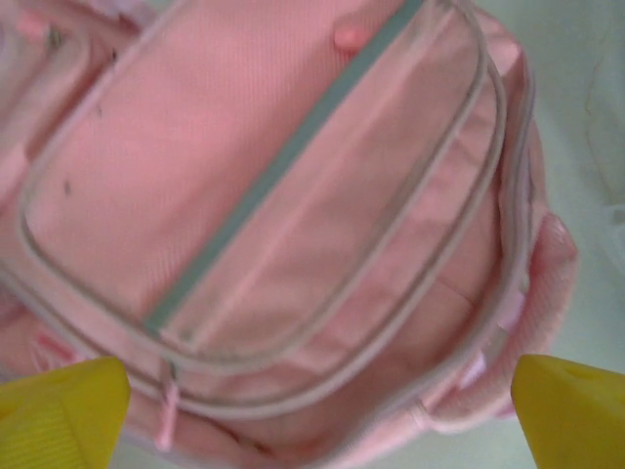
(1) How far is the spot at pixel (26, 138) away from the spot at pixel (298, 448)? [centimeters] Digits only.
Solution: 20.4
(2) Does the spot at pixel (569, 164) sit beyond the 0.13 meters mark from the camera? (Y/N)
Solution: Y
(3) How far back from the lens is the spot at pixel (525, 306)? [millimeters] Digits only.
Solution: 199
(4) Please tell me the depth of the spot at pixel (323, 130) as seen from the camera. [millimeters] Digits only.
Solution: 185
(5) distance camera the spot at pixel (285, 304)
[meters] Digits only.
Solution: 0.167
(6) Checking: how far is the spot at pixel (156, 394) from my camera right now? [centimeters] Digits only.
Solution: 18.0
